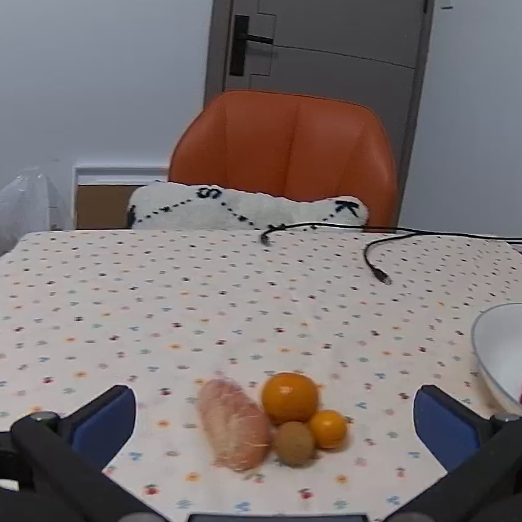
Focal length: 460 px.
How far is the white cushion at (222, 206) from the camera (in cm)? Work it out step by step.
True span ~ 47.0 cm
Edges: (127, 206), (366, 206)
Apparent span = 366 - 127 = 239 px
Depth = focal length * true span / apparent span = 460 * 47.0 / 239 = 90.5 cm
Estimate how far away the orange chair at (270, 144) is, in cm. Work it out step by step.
True span ~ 44.5 cm
Edges: (188, 126), (398, 172)
Apparent span = sqrt((398 - 188)**2 + (172 - 126)**2) = 215 px
Depth = focal length * true span / apparent span = 460 * 44.5 / 215 = 95.2 cm
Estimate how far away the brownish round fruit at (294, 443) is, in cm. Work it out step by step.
True span ~ 2.7 cm
Edges: (294, 421), (294, 467)
Apparent span = 467 - 421 = 46 px
Depth = focal length * true span / apparent span = 460 * 2.7 / 46 = 27.0 cm
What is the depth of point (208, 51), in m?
1.521
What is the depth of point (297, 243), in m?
0.580
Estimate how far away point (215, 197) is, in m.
0.878
